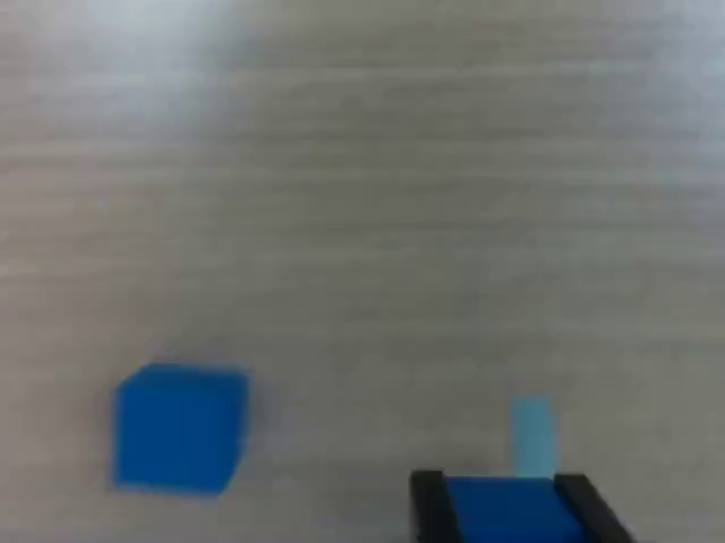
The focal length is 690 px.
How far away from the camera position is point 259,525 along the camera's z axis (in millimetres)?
191

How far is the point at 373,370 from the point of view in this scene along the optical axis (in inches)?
7.20

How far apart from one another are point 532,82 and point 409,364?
7.8 cm

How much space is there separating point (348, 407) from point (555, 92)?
0.316 ft

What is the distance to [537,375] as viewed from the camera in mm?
183

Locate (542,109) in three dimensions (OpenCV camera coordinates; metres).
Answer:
(0.044, -0.040, 0.171)

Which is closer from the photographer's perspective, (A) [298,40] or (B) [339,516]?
(A) [298,40]

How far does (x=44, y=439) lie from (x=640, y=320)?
0.526 feet

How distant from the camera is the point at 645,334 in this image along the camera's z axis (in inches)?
7.10

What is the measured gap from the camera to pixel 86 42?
6.67 inches

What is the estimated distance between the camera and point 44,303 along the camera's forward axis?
18.1 cm

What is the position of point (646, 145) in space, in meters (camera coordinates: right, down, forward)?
(0.070, -0.032, 0.172)

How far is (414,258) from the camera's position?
0.583ft

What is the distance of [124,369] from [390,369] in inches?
2.77

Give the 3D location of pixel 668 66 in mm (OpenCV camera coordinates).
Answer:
(74, -50, 169)

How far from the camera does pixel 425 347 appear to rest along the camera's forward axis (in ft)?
0.596

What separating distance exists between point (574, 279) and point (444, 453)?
5.7 centimetres

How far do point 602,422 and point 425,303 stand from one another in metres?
0.057

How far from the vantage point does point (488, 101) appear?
0.560 ft
